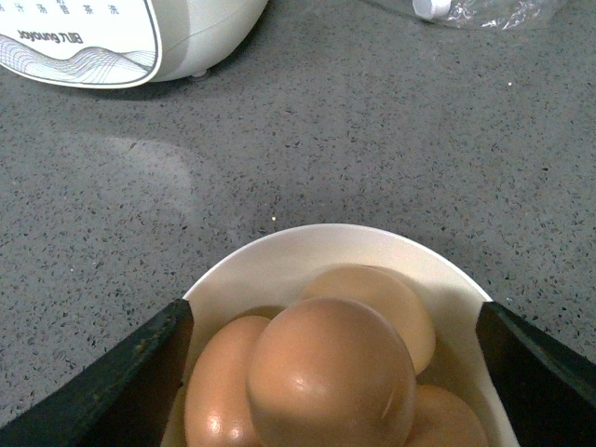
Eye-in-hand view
the spot at (560, 118) z distance from camera ... 0.229 m
distance from the smooth orange-brown egg near (331, 373) to the cream-white round bowl near (280, 246) ... 0.068 m
less depth (the spot at (275, 56) vs the cream-white round bowl near (280, 246)) ... The cream-white round bowl near (280, 246)
Euclidean the spot at (480, 184)–the spot at (560, 118) ... 0.079 m
the spot at (15, 109) depth (from camera) ... 0.283 m
